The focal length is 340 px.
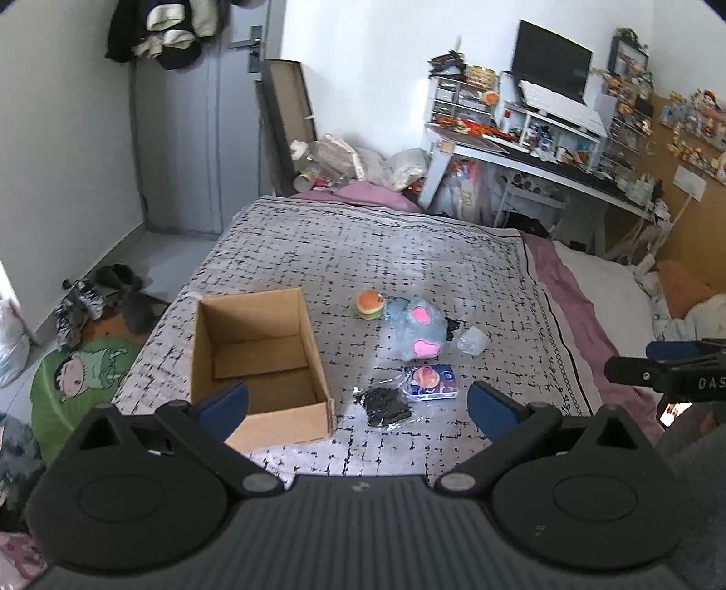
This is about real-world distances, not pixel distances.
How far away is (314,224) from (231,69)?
0.945 metres

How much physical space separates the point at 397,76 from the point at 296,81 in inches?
15.59

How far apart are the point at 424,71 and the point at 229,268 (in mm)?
1055

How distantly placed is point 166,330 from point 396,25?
1279 mm

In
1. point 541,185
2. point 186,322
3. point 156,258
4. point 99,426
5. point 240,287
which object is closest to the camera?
point 99,426

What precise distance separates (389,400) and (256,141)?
1312mm

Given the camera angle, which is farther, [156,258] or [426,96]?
[156,258]

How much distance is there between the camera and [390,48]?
1.028m

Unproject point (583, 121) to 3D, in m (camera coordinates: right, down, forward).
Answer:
(0.812, -0.655, 0.892)

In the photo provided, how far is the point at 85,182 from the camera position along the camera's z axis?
105.1 centimetres

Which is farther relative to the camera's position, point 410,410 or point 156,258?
point 156,258

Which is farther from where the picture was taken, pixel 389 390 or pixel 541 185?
pixel 541 185

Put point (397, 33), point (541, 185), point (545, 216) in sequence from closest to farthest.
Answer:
point (397, 33) < point (541, 185) < point (545, 216)

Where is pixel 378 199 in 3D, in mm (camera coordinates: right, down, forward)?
(60, -315, 1010)

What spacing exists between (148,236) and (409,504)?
196.9cm

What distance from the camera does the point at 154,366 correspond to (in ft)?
1.453

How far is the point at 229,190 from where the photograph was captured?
147.7 cm

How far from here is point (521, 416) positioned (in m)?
0.092

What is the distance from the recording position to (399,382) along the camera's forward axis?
459mm

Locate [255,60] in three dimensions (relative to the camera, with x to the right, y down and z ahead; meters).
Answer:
(-0.426, -0.996, 1.083)

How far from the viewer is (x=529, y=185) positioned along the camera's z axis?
1.168m

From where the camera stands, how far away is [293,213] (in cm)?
85.5

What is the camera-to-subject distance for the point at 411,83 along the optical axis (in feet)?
3.642
